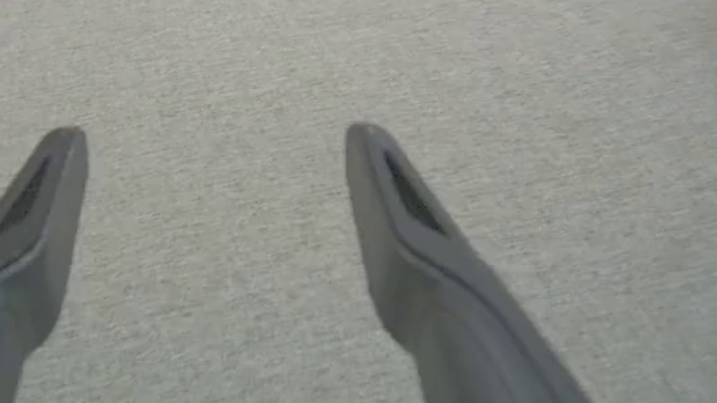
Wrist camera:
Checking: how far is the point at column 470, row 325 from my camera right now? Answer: 8.5cm
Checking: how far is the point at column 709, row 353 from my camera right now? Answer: 20.3cm
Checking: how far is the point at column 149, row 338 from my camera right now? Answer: 18.1cm
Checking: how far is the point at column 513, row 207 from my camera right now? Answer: 22.4cm
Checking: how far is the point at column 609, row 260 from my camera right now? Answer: 21.6cm
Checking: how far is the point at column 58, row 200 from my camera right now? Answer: 8.6cm
